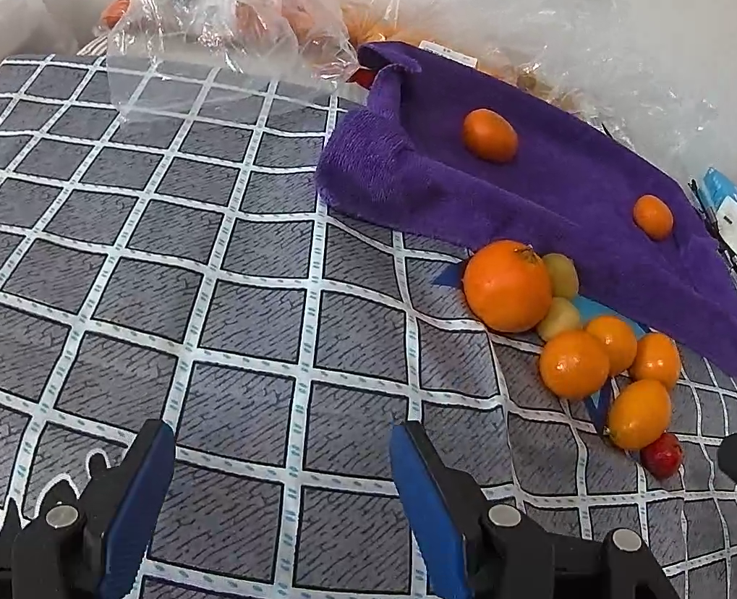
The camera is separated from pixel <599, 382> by 7.2 inches.
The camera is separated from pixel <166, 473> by 3.6 inches.
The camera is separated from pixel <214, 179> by 8.3 inches.
